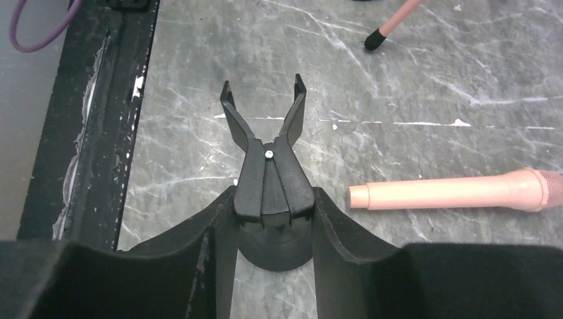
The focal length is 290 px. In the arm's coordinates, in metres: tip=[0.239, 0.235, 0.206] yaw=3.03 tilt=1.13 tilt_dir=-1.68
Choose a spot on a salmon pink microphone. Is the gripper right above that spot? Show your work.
Salmon pink microphone: at (524, 189)
Where the gripper would land: (275, 194)
Error right in the picture ≈ 0.262 m
Error up in the picture ≈ 0.026 m
Picture right, in the arm's axes = (cos(yaw), sin(yaw)) = (cos(3.03), sin(3.03)) = (-0.994, 0.111)
Picture up, in the arm's axes = (-sin(yaw), cos(yaw)) = (-0.111, -0.994)
Move = error right * picture right + error up * picture up = 0.262 * (-0.994, 0.111) + 0.026 * (-0.111, -0.994) = (-0.263, 0.003) m
New position = tip + move = (0.239, 0.235) + (-0.263, 0.003) = (-0.024, 0.238) m
Length of the move = sqrt((-0.263)^2 + 0.003^2) = 0.263 m
Lined up (within 0.02 m)? 0.263 >= 0.02, so no
